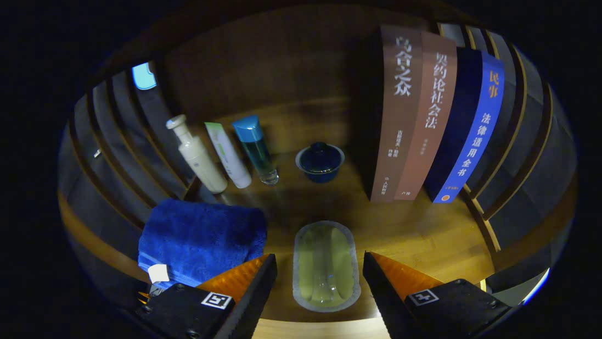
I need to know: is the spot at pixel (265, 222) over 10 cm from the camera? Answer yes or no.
yes
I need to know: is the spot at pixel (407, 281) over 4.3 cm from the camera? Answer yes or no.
yes
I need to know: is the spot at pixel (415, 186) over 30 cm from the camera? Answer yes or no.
no
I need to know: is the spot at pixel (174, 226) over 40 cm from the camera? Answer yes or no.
no
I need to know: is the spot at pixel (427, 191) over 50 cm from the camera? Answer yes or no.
no
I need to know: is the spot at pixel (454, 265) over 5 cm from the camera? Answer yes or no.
yes
